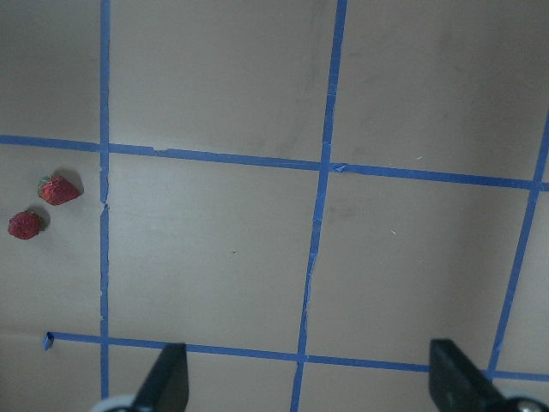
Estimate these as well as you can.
the strawberry at (56,190) left or right of hand: Left
end effector approach distance the strawberry at (56,190): 26cm
